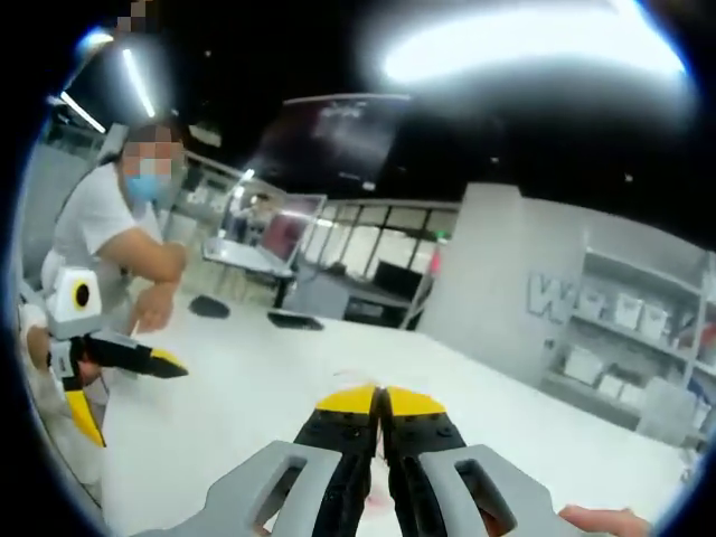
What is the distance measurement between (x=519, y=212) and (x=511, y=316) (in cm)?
162.4

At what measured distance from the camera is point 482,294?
3284 millimetres

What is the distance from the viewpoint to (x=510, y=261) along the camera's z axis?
10.178 ft

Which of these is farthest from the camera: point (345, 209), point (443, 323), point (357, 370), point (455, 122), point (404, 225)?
point (345, 209)

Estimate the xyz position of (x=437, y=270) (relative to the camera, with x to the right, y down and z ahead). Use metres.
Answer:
(1.060, -0.108, 3.797)

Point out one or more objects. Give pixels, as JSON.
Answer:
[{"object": "person", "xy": [112, 224]}]

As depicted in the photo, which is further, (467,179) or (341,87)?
(467,179)

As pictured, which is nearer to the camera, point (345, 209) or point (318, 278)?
point (318, 278)

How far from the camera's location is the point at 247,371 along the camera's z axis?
330mm

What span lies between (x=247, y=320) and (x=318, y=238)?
5761 millimetres

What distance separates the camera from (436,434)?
6.7cm

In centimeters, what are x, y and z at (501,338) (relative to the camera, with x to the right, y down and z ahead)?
(182.0, 87.4, 293.9)

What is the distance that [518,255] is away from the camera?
303.5cm

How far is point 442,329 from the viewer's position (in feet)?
11.574

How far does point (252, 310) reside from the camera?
61.2 cm

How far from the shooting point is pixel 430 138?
9.796 ft

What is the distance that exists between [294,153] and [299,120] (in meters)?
0.168

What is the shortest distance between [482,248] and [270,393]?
3687mm
